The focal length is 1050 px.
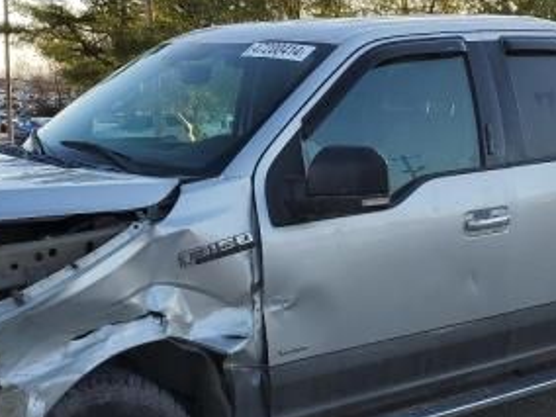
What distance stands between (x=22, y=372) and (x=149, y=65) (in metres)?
2.05

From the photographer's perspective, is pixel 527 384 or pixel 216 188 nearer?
pixel 216 188

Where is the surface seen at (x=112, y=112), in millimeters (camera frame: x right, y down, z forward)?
(-735, -423, 4723)

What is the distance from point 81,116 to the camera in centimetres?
485

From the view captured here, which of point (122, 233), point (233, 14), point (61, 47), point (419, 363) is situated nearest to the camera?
point (122, 233)

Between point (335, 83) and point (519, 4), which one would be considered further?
point (519, 4)

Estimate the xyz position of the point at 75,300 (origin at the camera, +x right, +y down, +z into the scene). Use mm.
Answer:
(-666, 302, 3439)

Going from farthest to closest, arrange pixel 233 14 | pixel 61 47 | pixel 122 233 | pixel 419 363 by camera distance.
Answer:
pixel 61 47 → pixel 233 14 → pixel 419 363 → pixel 122 233

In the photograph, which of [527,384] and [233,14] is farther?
[233,14]

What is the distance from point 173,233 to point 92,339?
468mm

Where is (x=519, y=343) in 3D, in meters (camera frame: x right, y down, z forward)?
(1.11, 0.62, 4.82)

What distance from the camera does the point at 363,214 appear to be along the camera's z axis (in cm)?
414

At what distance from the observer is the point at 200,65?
15.5ft

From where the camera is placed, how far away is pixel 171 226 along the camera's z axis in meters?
3.66

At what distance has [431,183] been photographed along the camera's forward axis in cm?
441

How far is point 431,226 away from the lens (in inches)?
171

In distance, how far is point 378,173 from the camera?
395cm

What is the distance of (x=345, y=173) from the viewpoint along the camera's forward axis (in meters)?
3.91

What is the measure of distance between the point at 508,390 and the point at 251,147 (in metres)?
1.74

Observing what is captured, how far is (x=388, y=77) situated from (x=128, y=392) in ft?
5.69

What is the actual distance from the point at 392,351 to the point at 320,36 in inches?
52.8

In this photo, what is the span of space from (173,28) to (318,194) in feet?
62.6

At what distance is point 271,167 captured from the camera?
12.9 feet
